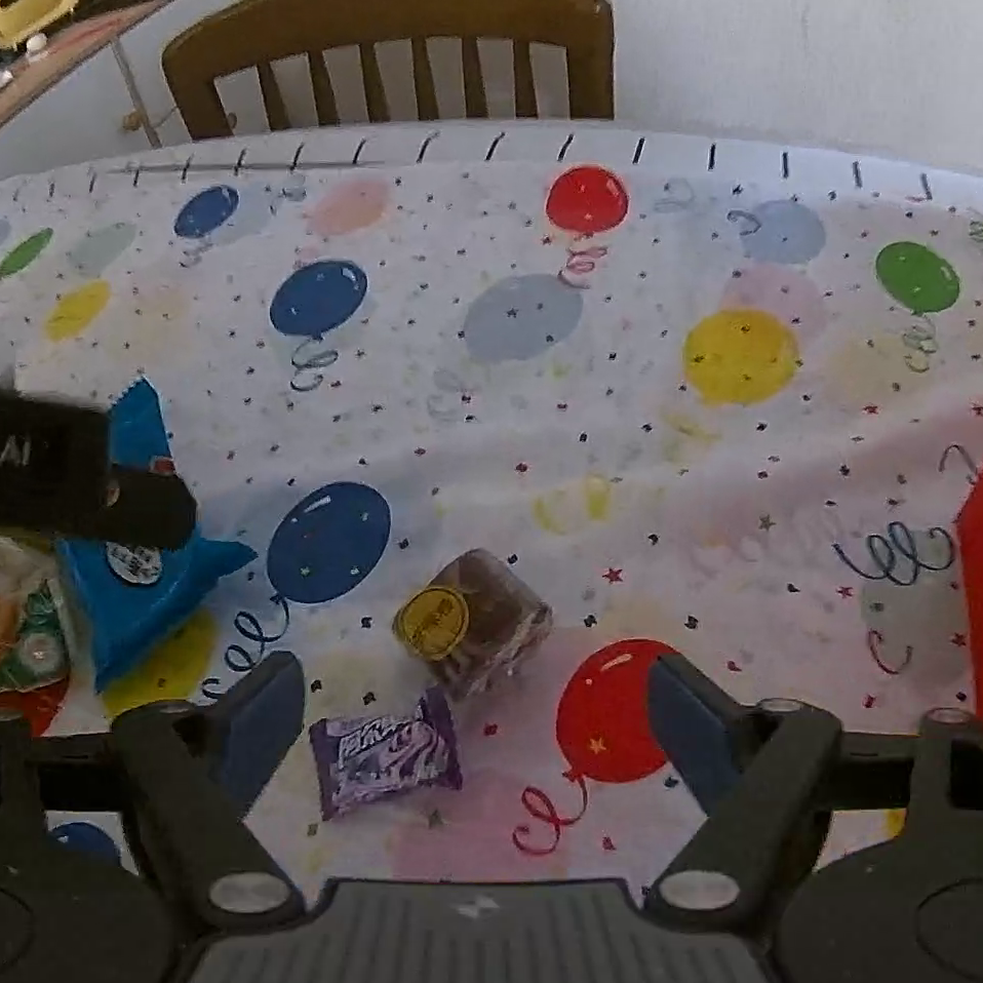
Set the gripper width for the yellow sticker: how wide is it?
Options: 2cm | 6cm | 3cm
2cm
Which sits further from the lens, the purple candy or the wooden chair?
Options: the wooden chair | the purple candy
the wooden chair
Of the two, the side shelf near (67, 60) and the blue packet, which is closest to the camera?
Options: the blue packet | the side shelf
the blue packet
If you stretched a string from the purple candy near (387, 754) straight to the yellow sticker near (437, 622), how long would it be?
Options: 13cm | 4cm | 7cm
4cm
